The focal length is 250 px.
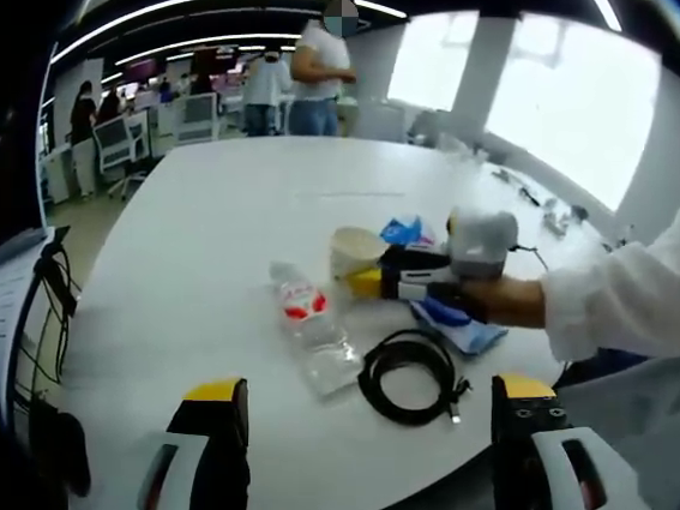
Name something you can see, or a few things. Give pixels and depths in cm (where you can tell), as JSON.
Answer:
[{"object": "clear bottle", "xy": [313, 325]}, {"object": "blue packet", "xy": [407, 229], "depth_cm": 41.6}, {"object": "white table", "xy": [229, 217], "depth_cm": 46.7}, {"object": "coiled black cable", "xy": [409, 376]}, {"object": "paper cup", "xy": [356, 251], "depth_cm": 30.4}]

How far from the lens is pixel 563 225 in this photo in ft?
2.537

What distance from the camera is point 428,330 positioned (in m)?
0.318

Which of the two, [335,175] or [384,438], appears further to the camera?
[335,175]

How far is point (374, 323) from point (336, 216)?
0.861 feet

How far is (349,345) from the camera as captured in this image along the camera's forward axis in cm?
28.4

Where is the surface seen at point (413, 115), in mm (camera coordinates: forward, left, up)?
(2802, -883, 1786)

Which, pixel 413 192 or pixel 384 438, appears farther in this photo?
pixel 413 192

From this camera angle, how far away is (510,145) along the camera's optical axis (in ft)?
6.584

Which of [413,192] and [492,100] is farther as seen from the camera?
[492,100]

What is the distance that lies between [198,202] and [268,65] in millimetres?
2258

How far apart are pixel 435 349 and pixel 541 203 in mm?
1217

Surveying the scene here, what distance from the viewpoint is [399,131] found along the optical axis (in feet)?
6.959

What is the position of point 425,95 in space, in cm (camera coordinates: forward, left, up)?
(307.3, -118.2, 237.9)

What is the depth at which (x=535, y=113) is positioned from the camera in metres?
1.655

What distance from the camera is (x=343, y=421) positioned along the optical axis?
215 mm

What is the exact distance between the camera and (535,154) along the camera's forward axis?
1801 millimetres

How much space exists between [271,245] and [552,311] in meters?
0.407
